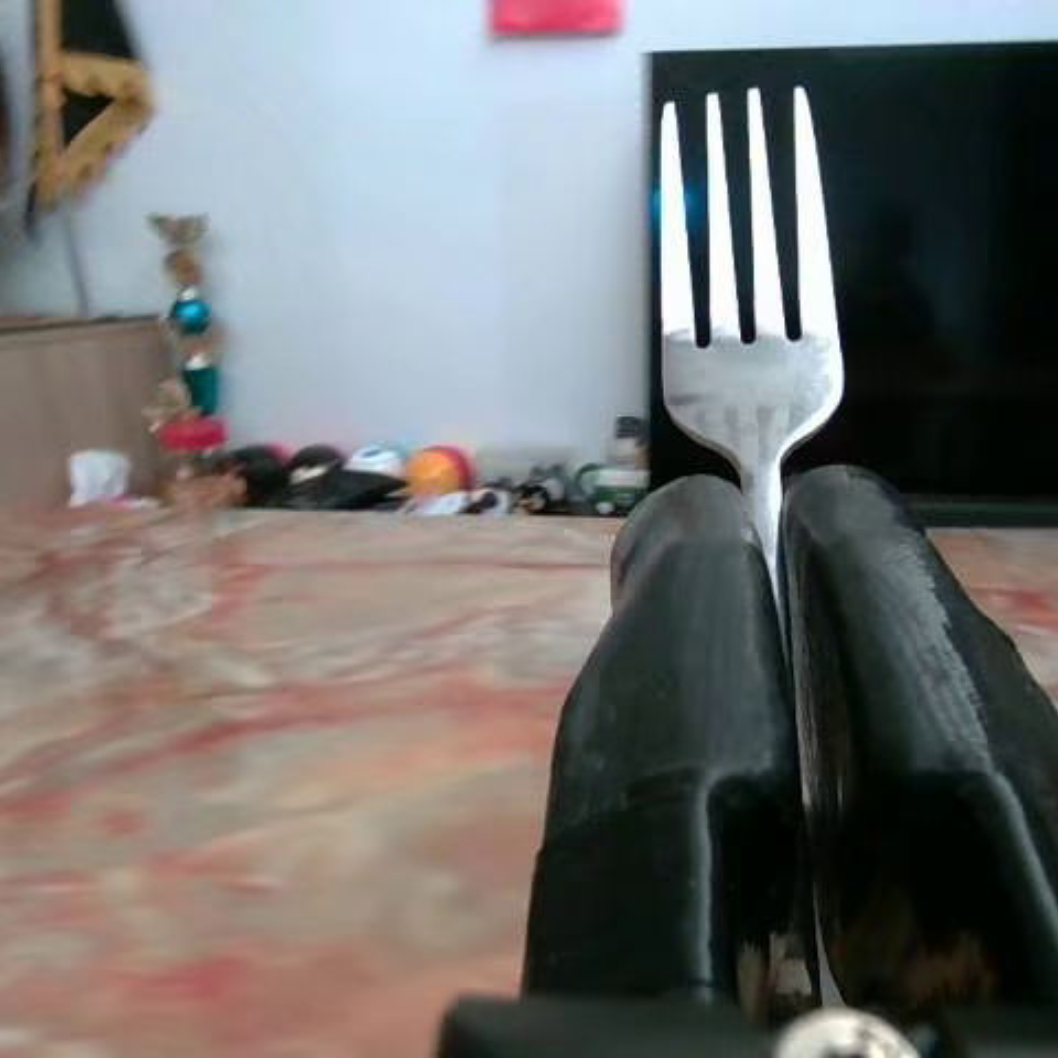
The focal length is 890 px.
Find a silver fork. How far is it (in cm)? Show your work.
Pixel: (750, 397)
Endpoints: (665, 345), (839, 340)
Apparent span = sqrt((839 - 665)**2 + (345 - 340)**2) = 174 px
Actual span ~ 2.2 cm
Distance = focal length * actual span / apparent span = 890 * 2.2 / 174 = 11.3 cm
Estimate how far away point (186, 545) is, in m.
0.830
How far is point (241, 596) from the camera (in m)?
0.676
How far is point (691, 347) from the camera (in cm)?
11.7
